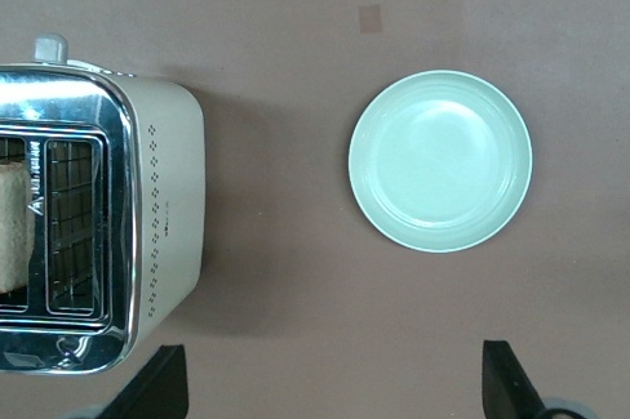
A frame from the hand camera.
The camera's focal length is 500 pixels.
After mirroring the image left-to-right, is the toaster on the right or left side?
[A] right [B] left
A
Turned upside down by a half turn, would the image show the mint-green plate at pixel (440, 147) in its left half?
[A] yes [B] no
A
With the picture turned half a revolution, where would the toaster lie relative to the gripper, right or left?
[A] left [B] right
B
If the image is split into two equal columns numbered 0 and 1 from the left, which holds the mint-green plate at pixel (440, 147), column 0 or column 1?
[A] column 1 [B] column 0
A
